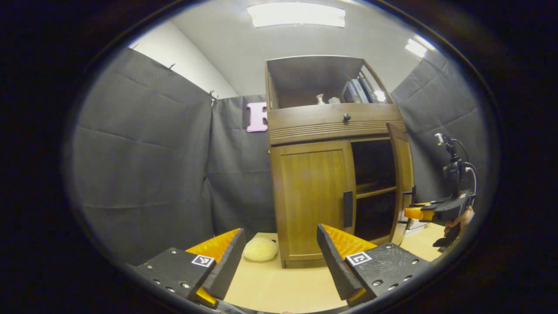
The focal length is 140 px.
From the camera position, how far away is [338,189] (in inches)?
17.72

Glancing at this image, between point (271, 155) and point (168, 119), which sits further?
point (168, 119)

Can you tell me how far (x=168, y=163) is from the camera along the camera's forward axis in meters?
0.731

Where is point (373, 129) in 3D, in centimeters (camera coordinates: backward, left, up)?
(-44.5, -37.4, 12.9)

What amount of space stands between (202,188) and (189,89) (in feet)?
3.370

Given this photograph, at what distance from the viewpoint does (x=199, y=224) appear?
815mm

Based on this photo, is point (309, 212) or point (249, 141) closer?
point (309, 212)

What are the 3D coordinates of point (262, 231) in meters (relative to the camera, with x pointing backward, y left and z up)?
(-1.039, 0.139, -0.708)

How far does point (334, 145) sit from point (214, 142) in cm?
105.0

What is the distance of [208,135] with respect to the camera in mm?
1185

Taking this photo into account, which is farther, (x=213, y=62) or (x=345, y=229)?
(x=213, y=62)

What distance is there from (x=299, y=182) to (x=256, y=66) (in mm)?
2614

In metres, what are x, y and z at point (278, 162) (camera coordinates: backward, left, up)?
(-0.494, 0.000, -0.018)

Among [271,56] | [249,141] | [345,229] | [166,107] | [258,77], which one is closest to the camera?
[345,229]

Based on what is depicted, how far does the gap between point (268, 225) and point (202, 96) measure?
1.537 m

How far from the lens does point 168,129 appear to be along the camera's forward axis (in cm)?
75.3

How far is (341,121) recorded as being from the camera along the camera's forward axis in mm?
482

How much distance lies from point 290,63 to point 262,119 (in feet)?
2.184

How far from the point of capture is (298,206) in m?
0.464

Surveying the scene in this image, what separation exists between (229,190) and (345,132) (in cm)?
97.7

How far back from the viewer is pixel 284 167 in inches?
19.24

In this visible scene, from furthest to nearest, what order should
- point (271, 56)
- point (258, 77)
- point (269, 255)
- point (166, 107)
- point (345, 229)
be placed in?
1. point (258, 77)
2. point (271, 56)
3. point (166, 107)
4. point (269, 255)
5. point (345, 229)

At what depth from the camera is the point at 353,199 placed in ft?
1.408
